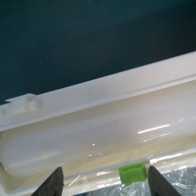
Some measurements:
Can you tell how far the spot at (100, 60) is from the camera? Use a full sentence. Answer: In this image, the depth of the spot at (100, 60) is roughly 0.158 m.
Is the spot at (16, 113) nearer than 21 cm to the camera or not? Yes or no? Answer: yes
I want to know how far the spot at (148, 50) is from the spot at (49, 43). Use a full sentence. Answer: Taking depth into account, the spot at (148, 50) and the spot at (49, 43) are 0.140 m apart.
